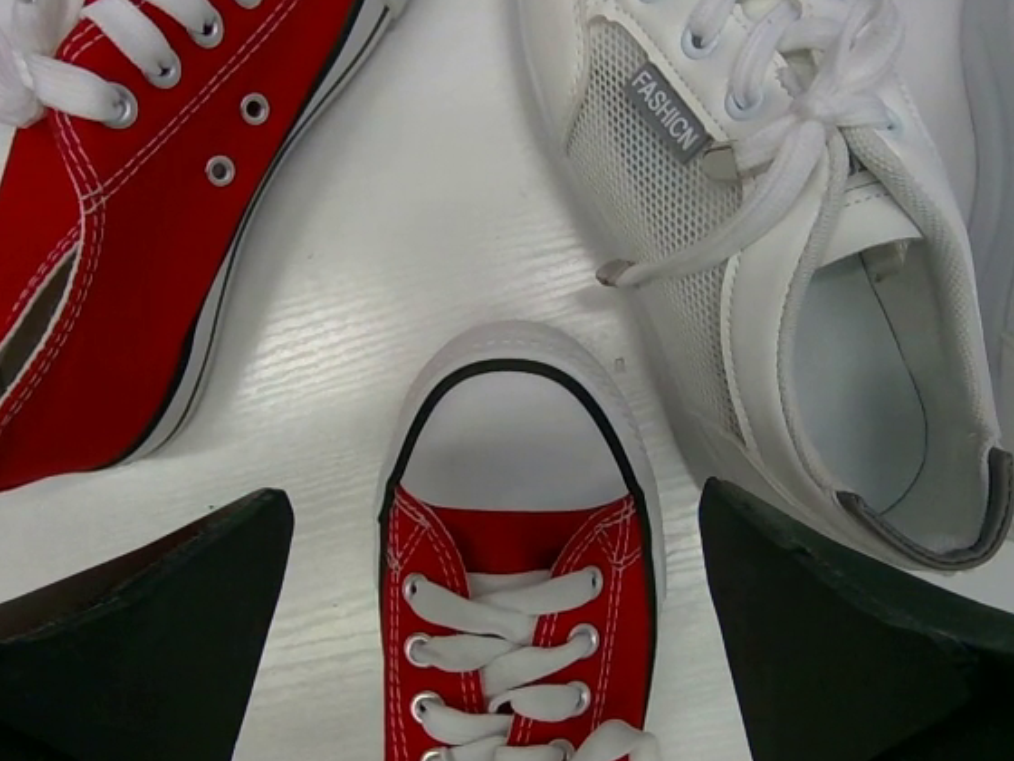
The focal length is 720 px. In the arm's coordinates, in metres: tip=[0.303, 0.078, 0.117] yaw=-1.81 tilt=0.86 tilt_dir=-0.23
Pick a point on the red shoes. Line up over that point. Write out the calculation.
Red shoes: pixel (515, 694)
Where the gripper would land: (500, 476)
Offset right in the picture ≈ 0.004 m
Offset up in the picture ≈ -0.058 m
Picture right, in the arm's axes = (cos(yaw), sin(yaw)) = (cos(-1.81), sin(-1.81)) = (-0.237, -0.972)
Picture up, in the arm's axes = (-sin(yaw), cos(yaw)) = (0.972, -0.237)
Move = offset right × picture right + offset up × picture up = 0.004 × (-0.237, -0.972) + (-0.058) × (0.972, -0.237) = (-0.057, 0.010) m
Goal = tip + move = (0.303, 0.078) + (-0.057, 0.010) = (0.246, 0.088) m
Distance to move = √((-0.057)² + 0.010²) = 0.058 m
Lined up to begin with (within 0.02 m)? 0.058 ≥ 0.02, so no
